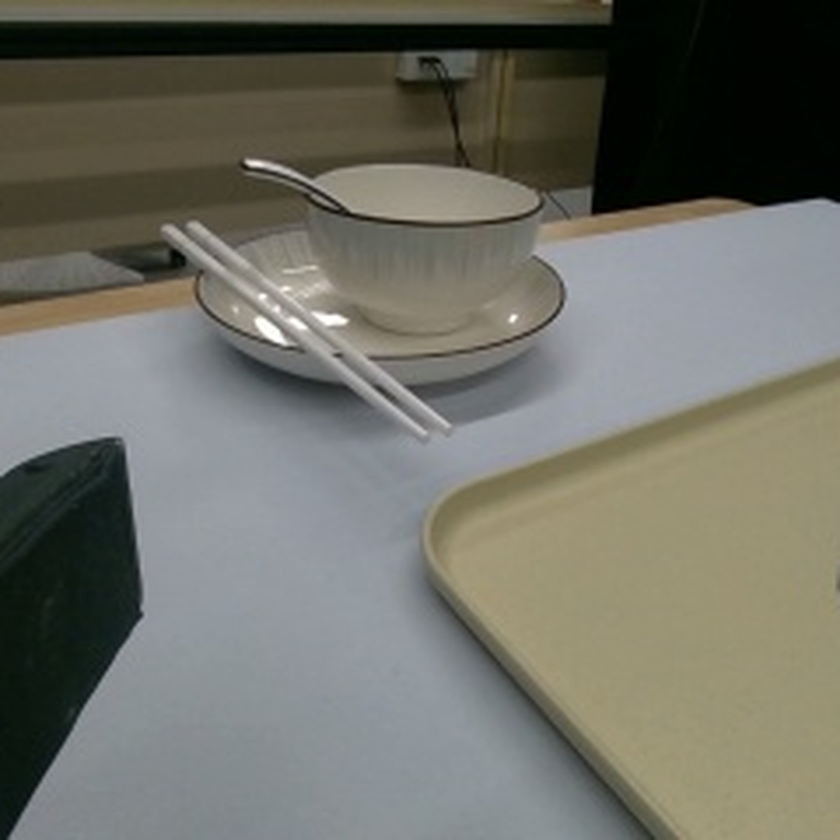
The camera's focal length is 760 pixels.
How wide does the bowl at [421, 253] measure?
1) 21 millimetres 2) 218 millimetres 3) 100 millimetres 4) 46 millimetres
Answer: 3
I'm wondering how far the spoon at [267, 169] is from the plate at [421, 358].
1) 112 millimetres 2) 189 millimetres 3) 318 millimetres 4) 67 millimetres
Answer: 1
